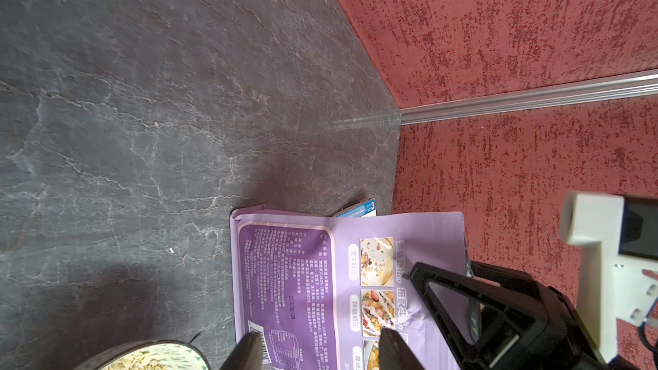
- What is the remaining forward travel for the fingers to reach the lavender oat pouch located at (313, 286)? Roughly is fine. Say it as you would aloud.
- Twelve centimetres.
